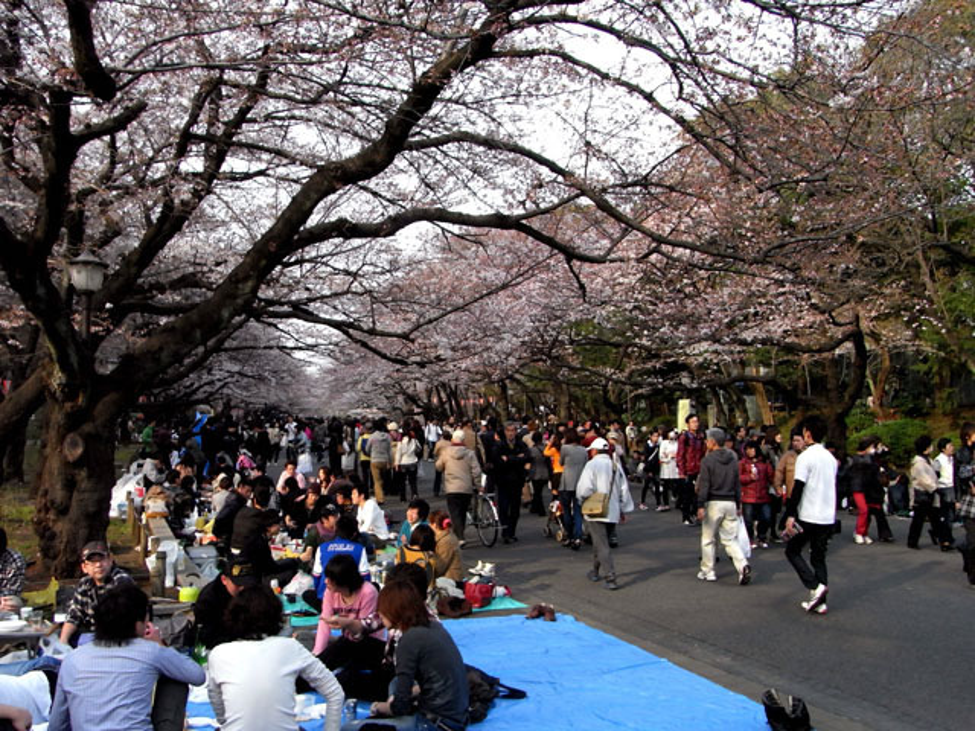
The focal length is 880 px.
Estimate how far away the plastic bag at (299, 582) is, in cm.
943.8
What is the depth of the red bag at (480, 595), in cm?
925.0
